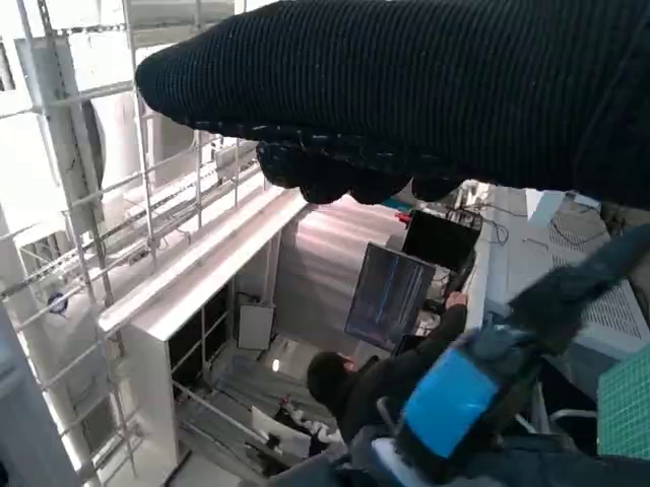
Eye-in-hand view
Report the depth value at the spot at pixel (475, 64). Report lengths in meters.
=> The spot at pixel (475, 64) sits about 0.059 m away.
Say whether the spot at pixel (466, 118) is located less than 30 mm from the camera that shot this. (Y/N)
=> N
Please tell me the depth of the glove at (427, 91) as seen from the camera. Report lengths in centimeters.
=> The camera is 6.2 cm from the glove at (427, 91).
